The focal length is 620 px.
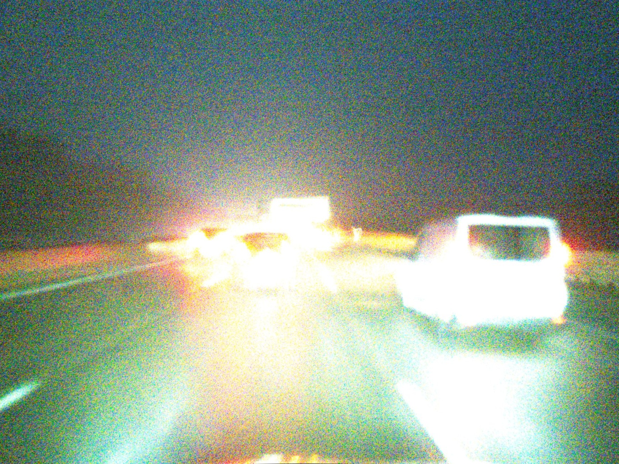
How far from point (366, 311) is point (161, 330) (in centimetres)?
424

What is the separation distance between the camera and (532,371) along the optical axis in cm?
728

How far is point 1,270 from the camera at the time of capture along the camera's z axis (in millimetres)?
16724

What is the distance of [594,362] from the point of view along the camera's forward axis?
7.74m

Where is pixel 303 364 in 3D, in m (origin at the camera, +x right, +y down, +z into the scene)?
(-0.06, 1.49, 7.40)

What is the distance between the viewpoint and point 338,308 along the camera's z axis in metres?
12.6

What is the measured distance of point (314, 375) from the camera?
6857mm

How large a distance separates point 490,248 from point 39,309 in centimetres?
871

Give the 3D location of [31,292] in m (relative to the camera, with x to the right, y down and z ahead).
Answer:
(-6.76, 1.40, 15.12)

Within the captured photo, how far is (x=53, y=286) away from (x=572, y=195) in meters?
13.8

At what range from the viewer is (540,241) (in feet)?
25.3

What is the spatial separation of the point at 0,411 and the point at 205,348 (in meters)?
3.16

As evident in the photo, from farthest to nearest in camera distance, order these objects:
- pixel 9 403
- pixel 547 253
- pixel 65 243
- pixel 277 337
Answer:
pixel 65 243 > pixel 277 337 > pixel 547 253 > pixel 9 403

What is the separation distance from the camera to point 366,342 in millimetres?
8987

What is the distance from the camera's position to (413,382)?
649 cm

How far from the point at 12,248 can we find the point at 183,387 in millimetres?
14138

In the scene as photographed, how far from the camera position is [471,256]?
802 centimetres

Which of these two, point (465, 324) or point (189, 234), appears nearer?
point (465, 324)

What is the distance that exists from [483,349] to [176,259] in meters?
21.0

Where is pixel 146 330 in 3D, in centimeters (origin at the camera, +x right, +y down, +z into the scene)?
(-258, 149, 983)

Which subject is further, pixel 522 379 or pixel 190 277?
pixel 190 277

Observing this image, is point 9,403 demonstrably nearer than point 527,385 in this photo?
Yes

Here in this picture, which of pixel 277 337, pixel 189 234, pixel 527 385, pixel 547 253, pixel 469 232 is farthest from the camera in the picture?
pixel 189 234
